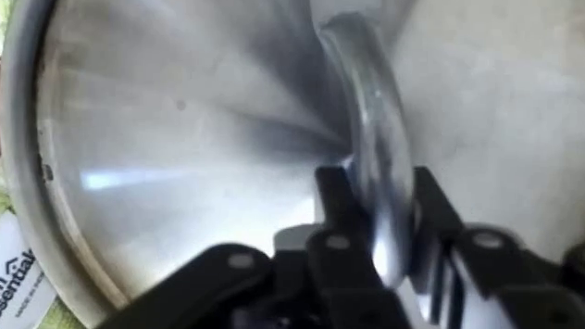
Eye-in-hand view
<question>Estimate depth: the surface at (x=414, y=227). Measure in centimetres. Just the number.</question>
<answer>15.1</answer>
<question>If I'm looking through this camera, how far away is the surface at (x=463, y=76), in centimetres? Just the number.</question>
<answer>18.6</answer>
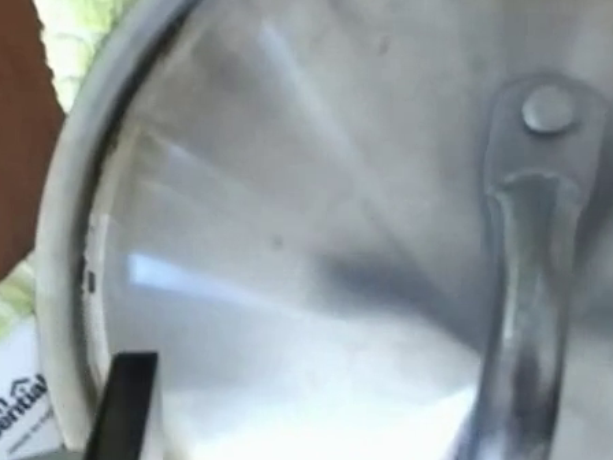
<question>Estimate depth: the surface at (x=188, y=8). Measure in centimetres. Just the number.</question>
<answer>19.6</answer>
<question>If I'm looking through this camera, how far away is the surface at (x=578, y=318), in centimetres? Just the number.</question>
<answer>19.1</answer>
